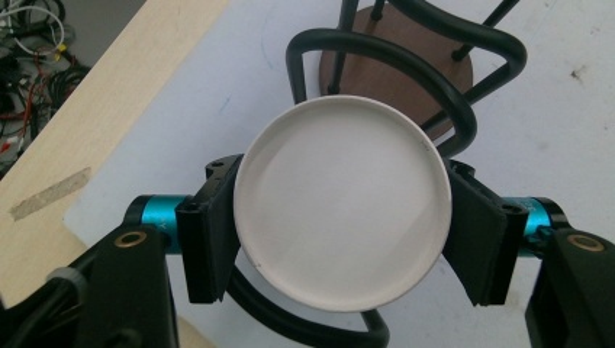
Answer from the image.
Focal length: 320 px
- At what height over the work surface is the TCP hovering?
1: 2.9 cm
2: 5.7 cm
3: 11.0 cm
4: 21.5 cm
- 3
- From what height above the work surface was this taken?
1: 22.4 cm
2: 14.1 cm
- 1
